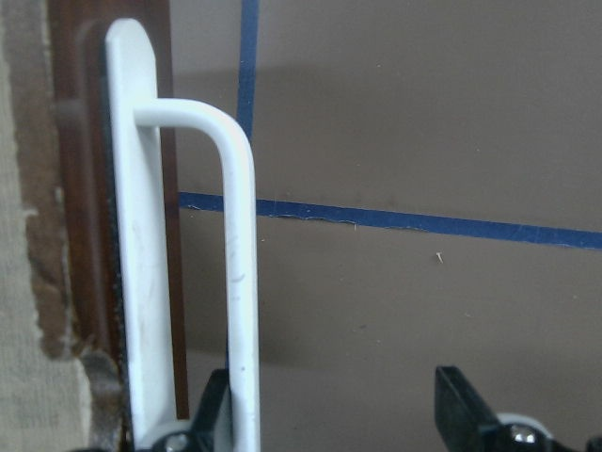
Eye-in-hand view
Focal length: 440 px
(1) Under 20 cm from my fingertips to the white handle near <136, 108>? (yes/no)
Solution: Yes.
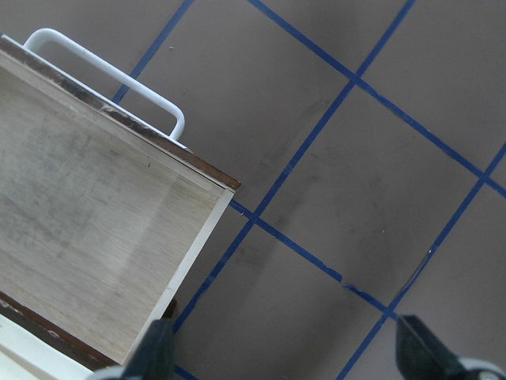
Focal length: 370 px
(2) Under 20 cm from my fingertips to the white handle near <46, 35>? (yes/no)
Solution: No.
